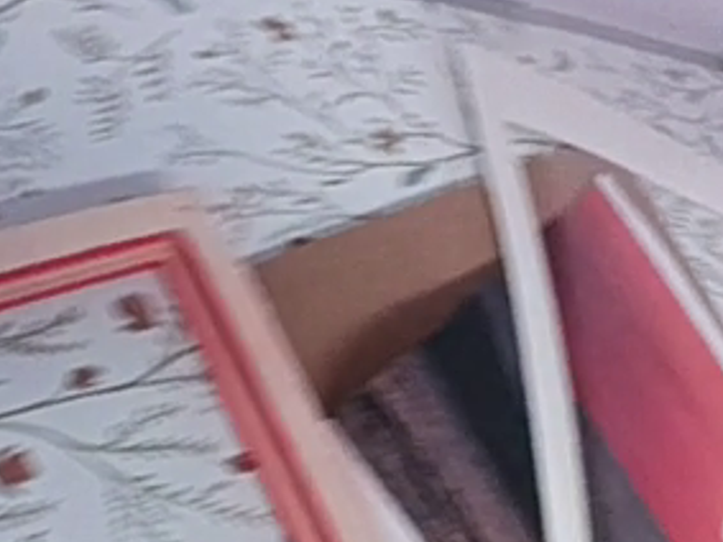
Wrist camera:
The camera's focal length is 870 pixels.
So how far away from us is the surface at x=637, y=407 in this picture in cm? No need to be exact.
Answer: 42 cm.
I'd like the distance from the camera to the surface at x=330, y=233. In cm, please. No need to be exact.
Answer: 37 cm.
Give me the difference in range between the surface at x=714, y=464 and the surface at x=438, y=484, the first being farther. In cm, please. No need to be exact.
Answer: 12 cm.
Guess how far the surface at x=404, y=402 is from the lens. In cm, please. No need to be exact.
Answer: 33 cm.
